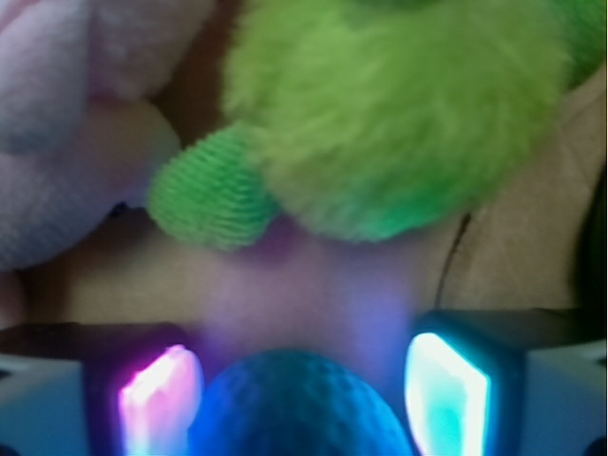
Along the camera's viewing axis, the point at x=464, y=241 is 2.7 inches out.
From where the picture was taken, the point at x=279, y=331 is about 2.8 inches away.
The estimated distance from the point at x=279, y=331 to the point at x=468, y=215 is 1.9 inches.
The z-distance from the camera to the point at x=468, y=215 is 2.7 inches.
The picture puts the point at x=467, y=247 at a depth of 2.7 inches.
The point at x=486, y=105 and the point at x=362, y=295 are 1.9 inches apart.
